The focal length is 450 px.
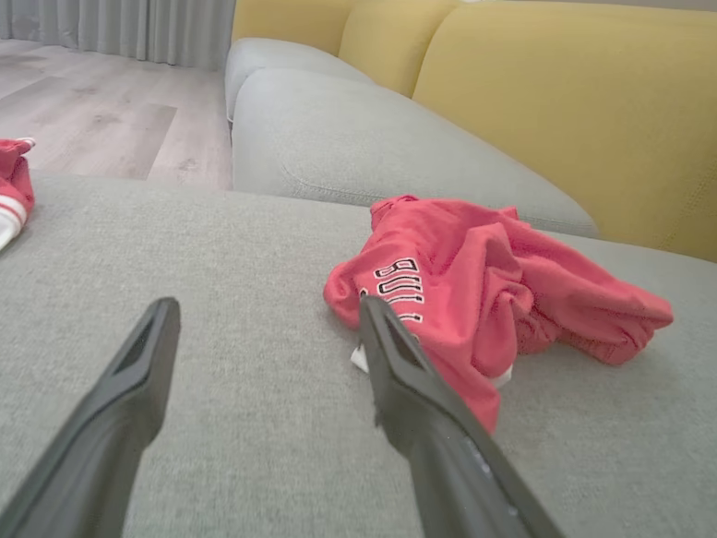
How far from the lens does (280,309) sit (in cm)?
27.2

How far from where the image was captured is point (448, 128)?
1095 millimetres

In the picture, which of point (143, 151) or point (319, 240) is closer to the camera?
point (319, 240)

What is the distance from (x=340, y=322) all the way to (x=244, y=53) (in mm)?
2006

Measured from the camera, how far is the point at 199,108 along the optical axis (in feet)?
7.39

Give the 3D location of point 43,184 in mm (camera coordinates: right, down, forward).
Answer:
(-271, -75, 347)

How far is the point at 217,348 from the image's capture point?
22.9 cm

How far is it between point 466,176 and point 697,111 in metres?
0.34

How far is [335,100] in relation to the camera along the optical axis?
3.477 feet

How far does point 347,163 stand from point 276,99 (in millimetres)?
450

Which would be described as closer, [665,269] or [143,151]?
[665,269]

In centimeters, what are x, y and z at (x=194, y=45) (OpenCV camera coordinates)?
(-123.4, -171.1, 326.5)

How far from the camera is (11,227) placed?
0.25m

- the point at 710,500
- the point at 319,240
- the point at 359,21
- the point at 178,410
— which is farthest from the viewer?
the point at 359,21

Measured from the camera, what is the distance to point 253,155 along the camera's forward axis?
2.792ft

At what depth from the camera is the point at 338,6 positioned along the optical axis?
2.58 meters

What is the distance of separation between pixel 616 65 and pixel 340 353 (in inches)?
35.22

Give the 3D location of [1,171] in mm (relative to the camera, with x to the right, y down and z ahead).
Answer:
(-248, -70, 272)

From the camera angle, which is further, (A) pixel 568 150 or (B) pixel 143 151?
(B) pixel 143 151

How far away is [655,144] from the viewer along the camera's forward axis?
2.645ft

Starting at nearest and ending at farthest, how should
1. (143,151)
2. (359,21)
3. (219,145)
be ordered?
(143,151), (219,145), (359,21)

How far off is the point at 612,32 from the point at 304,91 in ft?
2.04

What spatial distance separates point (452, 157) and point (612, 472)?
2.137 ft
